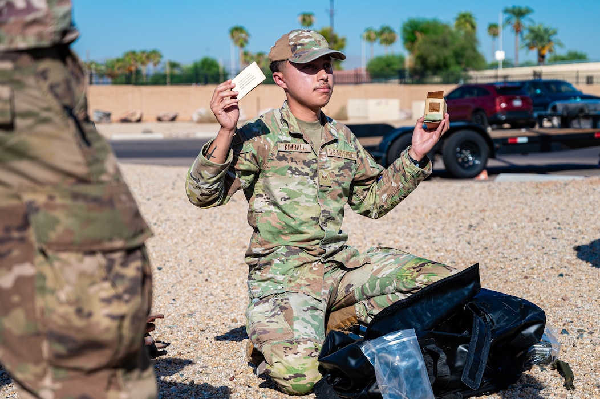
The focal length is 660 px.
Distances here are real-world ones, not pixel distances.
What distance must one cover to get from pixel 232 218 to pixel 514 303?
15.6 ft

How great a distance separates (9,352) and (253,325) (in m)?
1.82

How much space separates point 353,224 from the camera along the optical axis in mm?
7352

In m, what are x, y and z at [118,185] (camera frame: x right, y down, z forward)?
(-0.45, -0.03, 1.64)

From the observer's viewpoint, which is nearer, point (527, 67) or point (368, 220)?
point (368, 220)

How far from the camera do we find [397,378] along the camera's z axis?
9.22ft

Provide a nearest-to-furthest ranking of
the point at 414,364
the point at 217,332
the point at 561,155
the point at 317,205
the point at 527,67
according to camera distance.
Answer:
the point at 414,364 < the point at 317,205 < the point at 217,332 < the point at 561,155 < the point at 527,67

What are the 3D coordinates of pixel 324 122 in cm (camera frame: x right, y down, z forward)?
(14, -44, 378)

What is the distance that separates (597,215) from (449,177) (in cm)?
408

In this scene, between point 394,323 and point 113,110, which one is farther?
point 113,110

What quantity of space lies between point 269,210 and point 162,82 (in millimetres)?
33906

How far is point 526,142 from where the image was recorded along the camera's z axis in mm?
11398

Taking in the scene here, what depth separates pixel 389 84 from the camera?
37500 mm

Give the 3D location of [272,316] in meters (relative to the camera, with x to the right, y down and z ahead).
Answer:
(-0.14, 0.59, 3.32)

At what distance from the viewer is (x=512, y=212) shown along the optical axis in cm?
763

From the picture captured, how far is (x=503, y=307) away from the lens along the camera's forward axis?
322cm

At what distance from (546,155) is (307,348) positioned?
13535mm

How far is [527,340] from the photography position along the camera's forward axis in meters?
3.18

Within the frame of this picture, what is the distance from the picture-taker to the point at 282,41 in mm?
3645

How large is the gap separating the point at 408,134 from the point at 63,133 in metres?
8.90

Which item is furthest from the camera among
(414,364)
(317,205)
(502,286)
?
(502,286)

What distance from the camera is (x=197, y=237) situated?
6852 millimetres

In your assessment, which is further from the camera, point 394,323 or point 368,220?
point 368,220
